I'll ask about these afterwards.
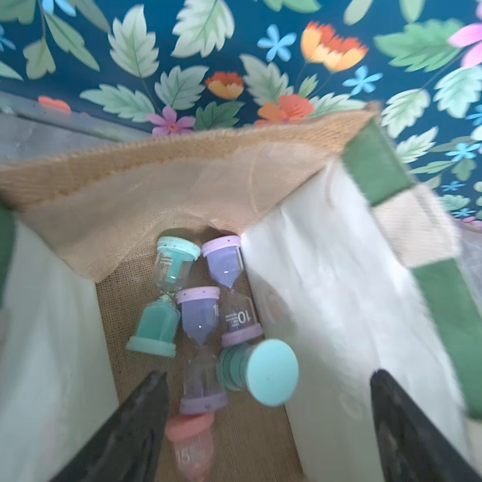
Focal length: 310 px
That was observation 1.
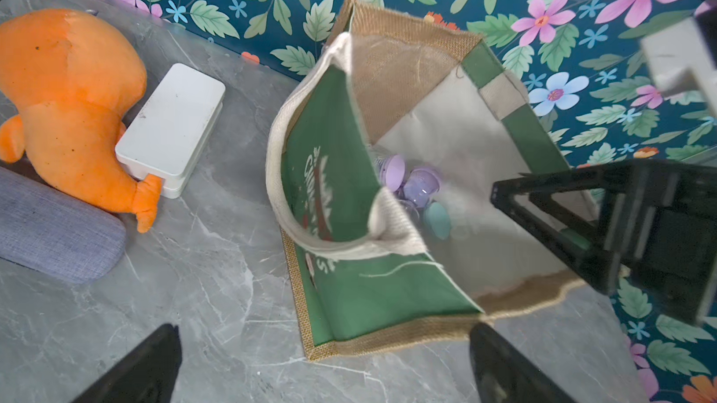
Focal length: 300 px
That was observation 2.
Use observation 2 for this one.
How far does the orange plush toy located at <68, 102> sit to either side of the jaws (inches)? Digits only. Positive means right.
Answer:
-9.7
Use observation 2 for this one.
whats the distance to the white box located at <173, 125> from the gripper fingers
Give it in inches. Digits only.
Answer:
12.0
